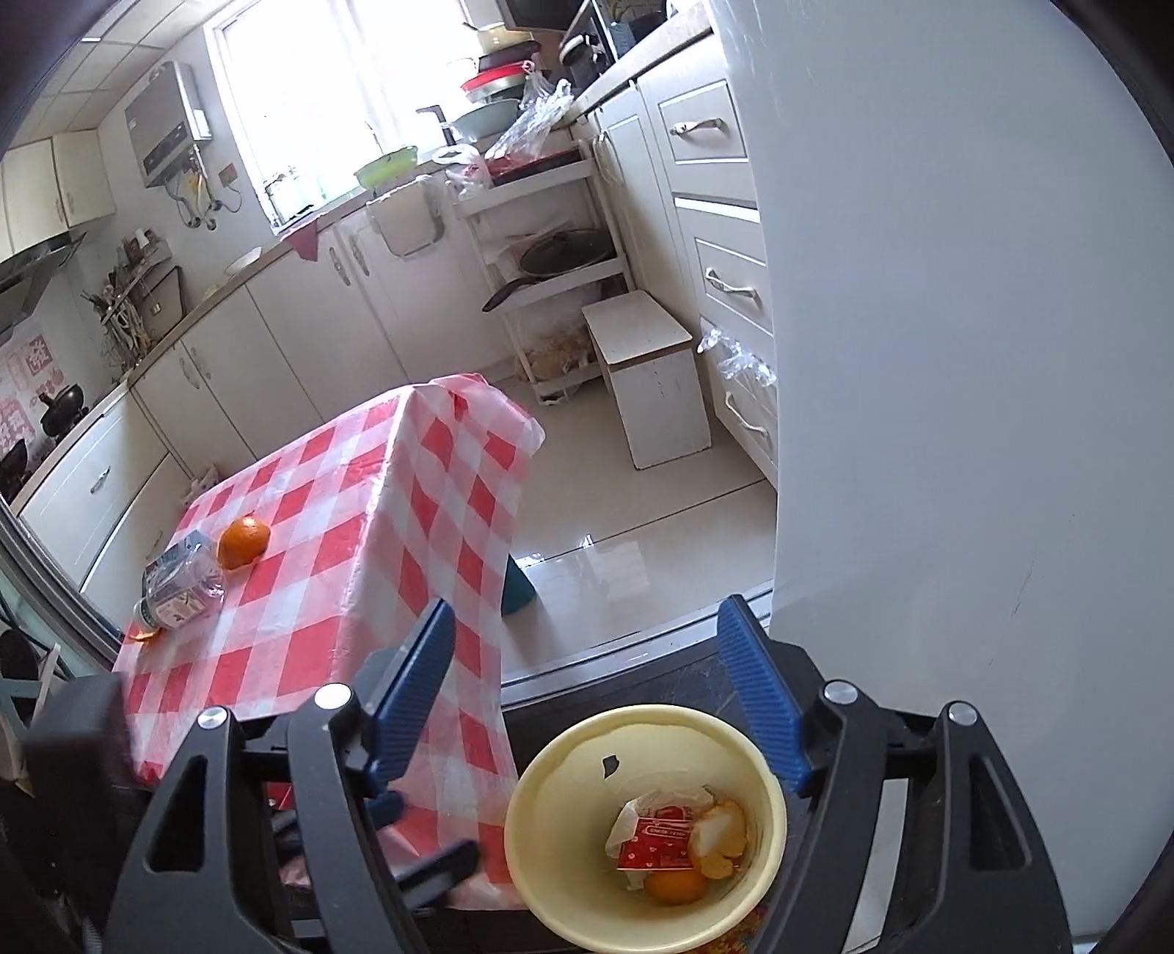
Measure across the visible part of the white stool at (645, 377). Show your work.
Real size: about 17.4 cm
Edge pixels: (608, 389), (694, 362)
Apparent size = sqrt((694 - 608)^2 + (389 - 362)^2) = 90 px
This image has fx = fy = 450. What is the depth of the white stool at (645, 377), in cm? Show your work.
Depth = focal length * real size / apparent size = 450 * 17.4 / 90 = 87.0 cm
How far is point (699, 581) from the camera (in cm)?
71.4
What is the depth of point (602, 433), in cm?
109.2
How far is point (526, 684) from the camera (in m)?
0.663
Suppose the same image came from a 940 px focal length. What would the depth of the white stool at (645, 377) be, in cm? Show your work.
Depth = focal length * real size / apparent size = 940 * 17.4 / 90 = 181.7 cm
